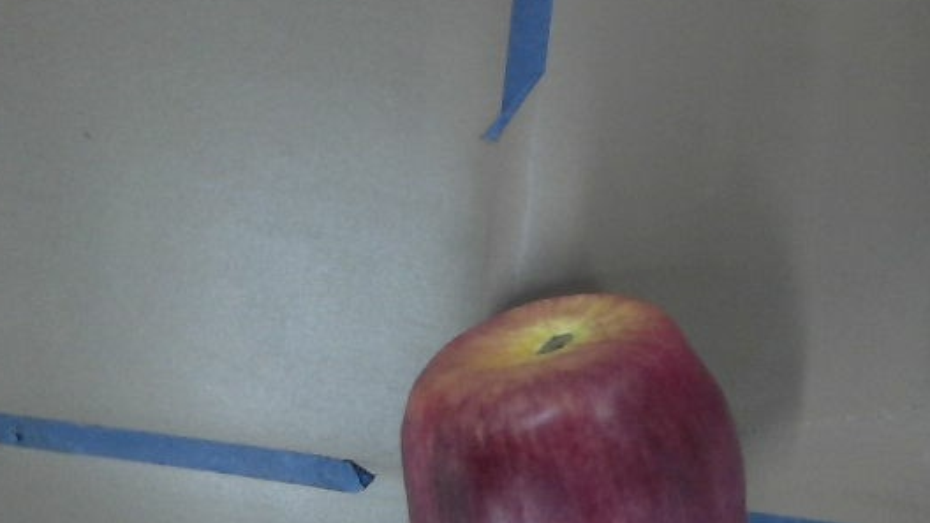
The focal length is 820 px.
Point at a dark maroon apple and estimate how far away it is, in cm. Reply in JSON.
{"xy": [571, 462], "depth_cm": 15.5}
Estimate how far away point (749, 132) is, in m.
0.205
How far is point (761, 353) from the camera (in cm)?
21.8
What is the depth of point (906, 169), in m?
0.204
